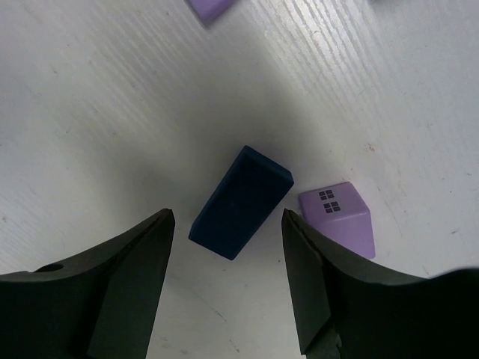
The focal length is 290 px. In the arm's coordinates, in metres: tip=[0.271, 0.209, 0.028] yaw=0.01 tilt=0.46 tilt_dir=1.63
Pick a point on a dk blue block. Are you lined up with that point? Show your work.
Dk blue block: at (241, 202)
Where the gripper would land: (227, 212)
Gap right in the image ≈ 0.007 m
Gap up in the image ≈ 0.006 m
Image right, in the arm's axes = (cos(yaw), sin(yaw)) = (cos(0.01), sin(0.01)) = (1.000, 0.010)
Image up, in the arm's axes = (-sin(yaw), cos(yaw)) = (-0.010, 1.000)
Move = gap right × image right + gap up × image up = 0.007 × (1.000, 0.010) + 0.006 × (-0.010, 1.000) = (0.007, 0.006) m
New position = tip + move = (0.271, 0.209) + (0.007, 0.006) = (0.278, 0.215) m
Length of the move = √(0.007² + 0.006²) = 0.009 m
Lined up (within 0.02 m)? 0.009 < 0.02, so yes
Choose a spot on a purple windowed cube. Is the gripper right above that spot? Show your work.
Purple windowed cube: at (337, 217)
Where the gripper would land: (227, 212)
Gap right in the image ≈ 0.051 m
Gap up in the image ≈ 0.006 m
Image right, in the arm's axes = (cos(yaw), sin(yaw)) = (cos(0.01), sin(0.01)) = (1.000, 0.010)
Image up, in the arm's axes = (-sin(yaw), cos(yaw)) = (-0.010, 1.000)
Move = gap right × image right + gap up × image up = 0.051 × (1.000, 0.010) + 0.006 × (-0.010, 1.000) = (0.051, 0.007) m
New position = tip + move = (0.271, 0.209) + (0.051, 0.007) = (0.322, 0.216) m
Length of the move = √(0.051² + 0.007²) = 0.051 m
Lined up (within 0.02 m)? 0.051 ≥ 0.02, so no
